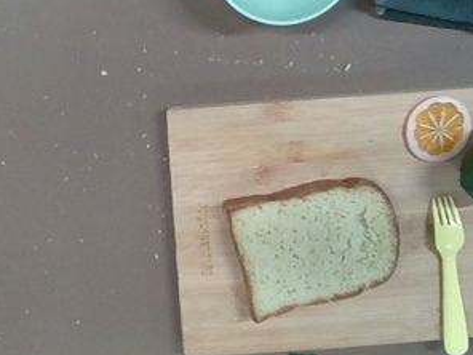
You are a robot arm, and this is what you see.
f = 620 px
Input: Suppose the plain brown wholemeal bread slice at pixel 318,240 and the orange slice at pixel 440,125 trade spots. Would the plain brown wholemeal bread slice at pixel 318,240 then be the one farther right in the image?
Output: yes
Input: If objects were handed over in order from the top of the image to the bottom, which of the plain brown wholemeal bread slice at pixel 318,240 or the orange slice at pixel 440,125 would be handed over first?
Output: the orange slice
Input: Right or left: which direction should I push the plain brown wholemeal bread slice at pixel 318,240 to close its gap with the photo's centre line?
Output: left
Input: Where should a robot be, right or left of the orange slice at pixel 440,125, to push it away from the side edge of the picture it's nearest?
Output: right
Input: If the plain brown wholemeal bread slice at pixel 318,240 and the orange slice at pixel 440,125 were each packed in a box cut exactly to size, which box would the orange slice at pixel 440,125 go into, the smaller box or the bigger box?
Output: the smaller box
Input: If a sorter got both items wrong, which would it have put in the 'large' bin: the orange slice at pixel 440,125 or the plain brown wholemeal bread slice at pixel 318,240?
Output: the orange slice
